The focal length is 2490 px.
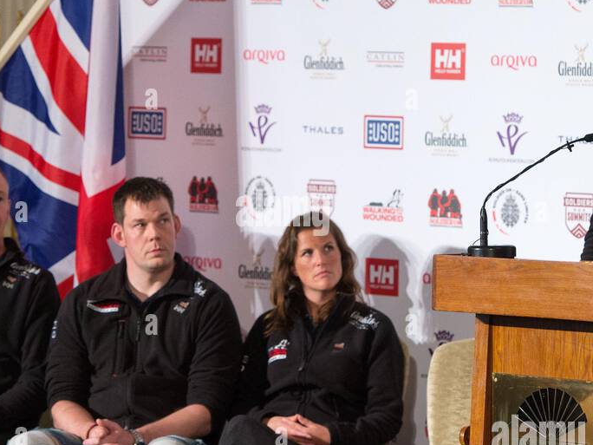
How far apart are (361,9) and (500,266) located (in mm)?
3858

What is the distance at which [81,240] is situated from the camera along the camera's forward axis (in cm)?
1000

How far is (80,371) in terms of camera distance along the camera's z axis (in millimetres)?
8779

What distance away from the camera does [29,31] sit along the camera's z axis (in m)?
10.2

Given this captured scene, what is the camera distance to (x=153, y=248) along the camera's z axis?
886 cm

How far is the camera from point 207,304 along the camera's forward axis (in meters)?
8.85

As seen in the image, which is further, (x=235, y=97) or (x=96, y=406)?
(x=235, y=97)

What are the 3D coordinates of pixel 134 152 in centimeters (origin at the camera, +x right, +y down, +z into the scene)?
(-71, -31, 1093)

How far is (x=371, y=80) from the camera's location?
1011 centimetres

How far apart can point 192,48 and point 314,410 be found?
2.68 meters

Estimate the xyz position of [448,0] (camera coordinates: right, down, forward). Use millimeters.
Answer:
(602, -878, 9867)

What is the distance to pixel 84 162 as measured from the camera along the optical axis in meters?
10.1

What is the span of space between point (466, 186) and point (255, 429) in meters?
2.12

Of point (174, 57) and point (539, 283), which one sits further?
point (174, 57)

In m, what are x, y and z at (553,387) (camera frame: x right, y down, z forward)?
(0.65, 0.42, 6.32)

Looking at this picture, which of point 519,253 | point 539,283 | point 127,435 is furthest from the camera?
point 519,253

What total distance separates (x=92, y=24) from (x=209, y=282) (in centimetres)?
175

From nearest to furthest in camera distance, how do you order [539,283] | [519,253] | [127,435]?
[539,283] < [127,435] < [519,253]

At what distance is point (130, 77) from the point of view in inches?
431

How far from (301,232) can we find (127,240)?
0.63 metres

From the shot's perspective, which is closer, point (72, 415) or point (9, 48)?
point (72, 415)

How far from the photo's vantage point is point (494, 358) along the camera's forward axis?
259 inches

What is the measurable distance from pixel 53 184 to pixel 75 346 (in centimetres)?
153
